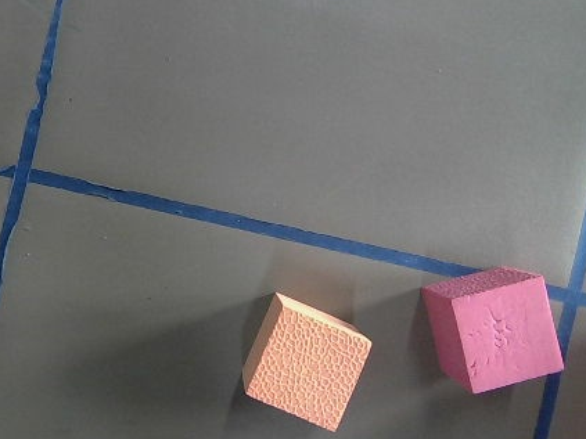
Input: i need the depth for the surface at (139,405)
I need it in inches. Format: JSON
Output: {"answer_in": 17.5}
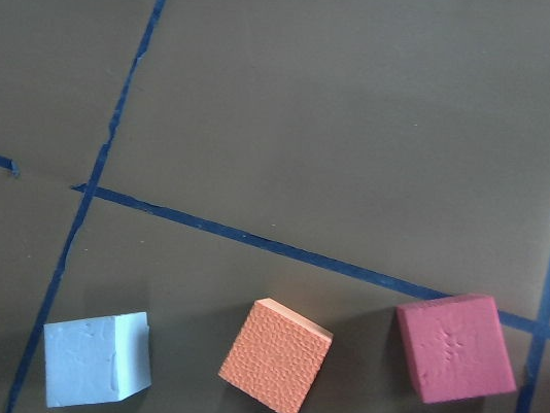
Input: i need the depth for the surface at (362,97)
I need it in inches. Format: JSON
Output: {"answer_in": 16.7}
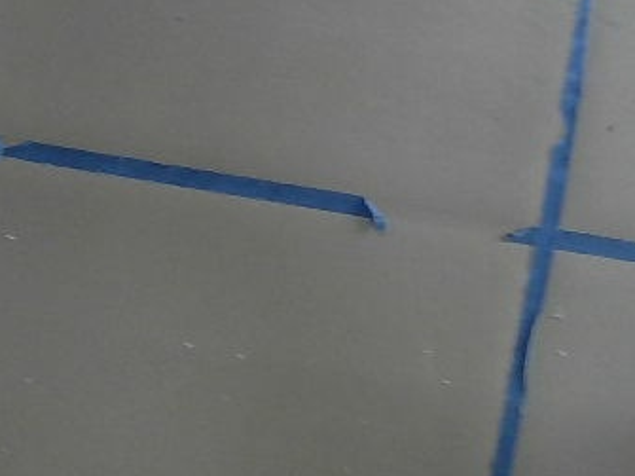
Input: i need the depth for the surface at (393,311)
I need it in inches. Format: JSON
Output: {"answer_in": 16.6}
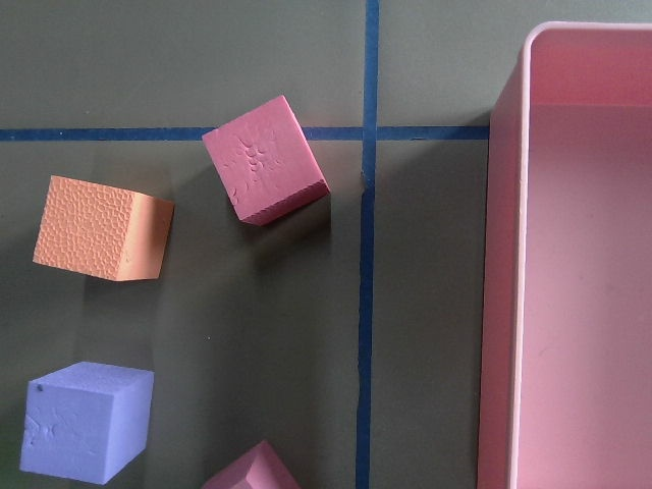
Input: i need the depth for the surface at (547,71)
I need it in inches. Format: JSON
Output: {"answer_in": 11.6}
